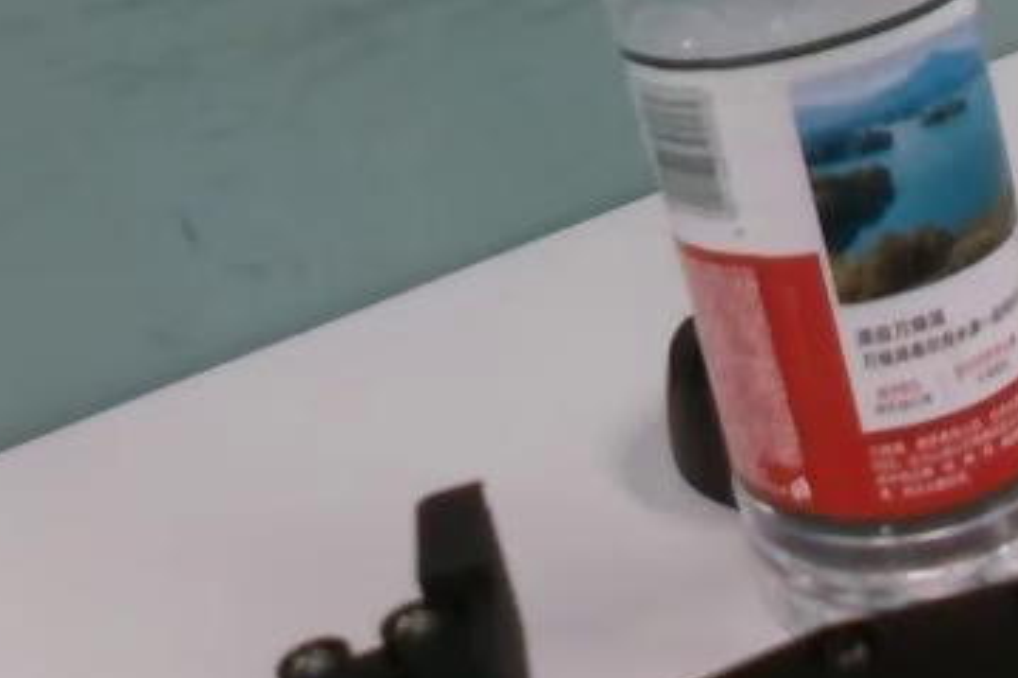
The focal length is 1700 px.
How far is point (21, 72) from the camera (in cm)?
53.8
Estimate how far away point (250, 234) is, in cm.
57.4
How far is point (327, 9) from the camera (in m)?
0.571
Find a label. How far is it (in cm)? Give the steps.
Pixel: (835, 174)
Edge pixels: (804, 48), (903, 517)
Size in the image = sqrt((903 - 804)**2 + (517 - 48)**2) = 479 px
Actual size ~ 8.8 cm
Distance from the camera = focal length * actual size / size in the image = 1700 * 8.8 / 479 = 31.2 cm
